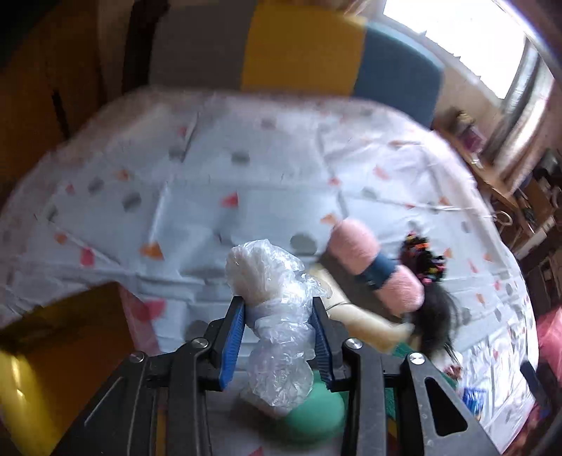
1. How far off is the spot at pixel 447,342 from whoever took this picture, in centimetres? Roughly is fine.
Roughly 17 cm.
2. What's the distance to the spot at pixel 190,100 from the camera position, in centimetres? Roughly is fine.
Approximately 41 cm.
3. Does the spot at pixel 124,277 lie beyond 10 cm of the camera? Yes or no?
Yes.
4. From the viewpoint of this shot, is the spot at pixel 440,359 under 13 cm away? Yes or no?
No.
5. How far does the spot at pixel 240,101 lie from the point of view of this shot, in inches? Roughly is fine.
It's roughly 16 in from the lens.
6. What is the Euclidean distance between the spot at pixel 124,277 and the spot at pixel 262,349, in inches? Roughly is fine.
Approximately 7 in.
